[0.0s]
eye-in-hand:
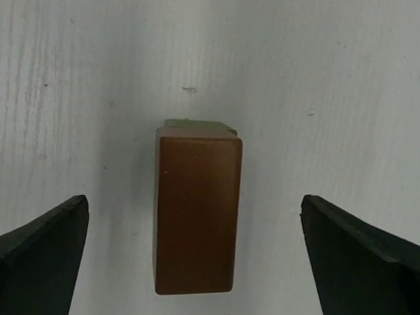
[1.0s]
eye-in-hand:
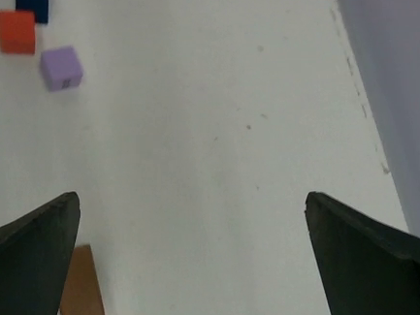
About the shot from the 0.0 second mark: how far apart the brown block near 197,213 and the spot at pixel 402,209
roughly 14.2 centimetres
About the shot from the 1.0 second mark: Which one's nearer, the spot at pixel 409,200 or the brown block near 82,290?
the brown block near 82,290
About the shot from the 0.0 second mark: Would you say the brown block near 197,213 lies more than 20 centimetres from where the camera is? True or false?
false
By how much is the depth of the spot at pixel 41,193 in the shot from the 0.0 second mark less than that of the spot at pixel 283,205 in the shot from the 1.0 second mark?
24.8 centimetres
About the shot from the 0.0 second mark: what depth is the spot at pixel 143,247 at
roughly 19.7 centimetres
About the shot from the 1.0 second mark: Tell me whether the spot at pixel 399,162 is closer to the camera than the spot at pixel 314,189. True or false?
false
